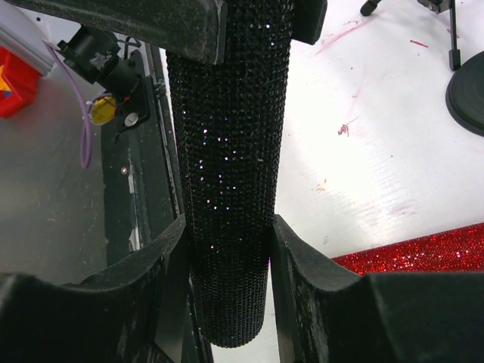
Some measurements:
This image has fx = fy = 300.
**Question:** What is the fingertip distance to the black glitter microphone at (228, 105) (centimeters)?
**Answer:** 7.4 cm

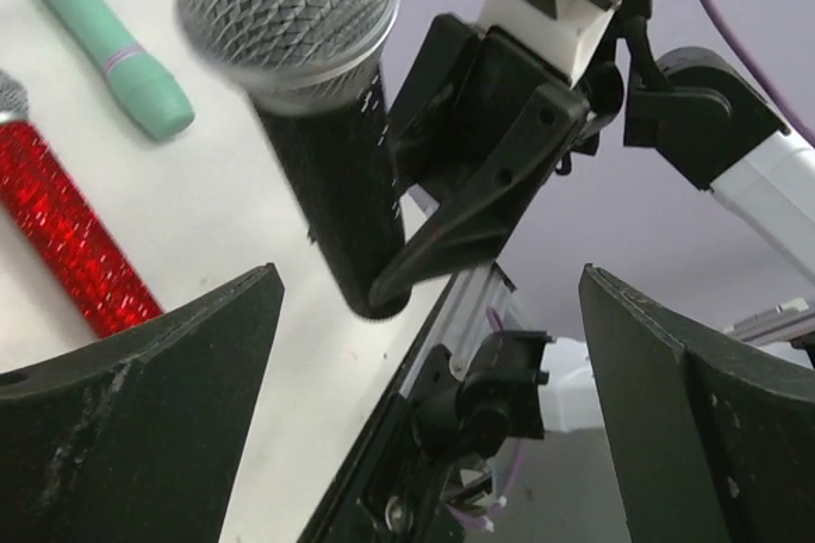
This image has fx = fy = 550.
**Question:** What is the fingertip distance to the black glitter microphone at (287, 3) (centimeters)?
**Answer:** 7.7 cm

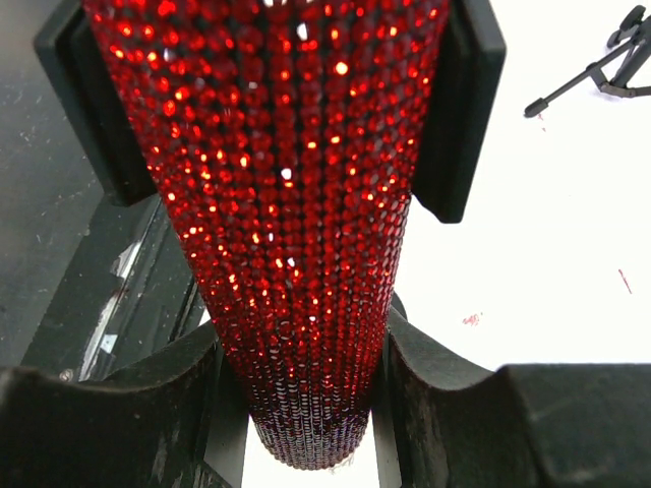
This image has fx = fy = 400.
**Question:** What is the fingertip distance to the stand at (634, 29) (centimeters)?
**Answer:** 42.4 cm

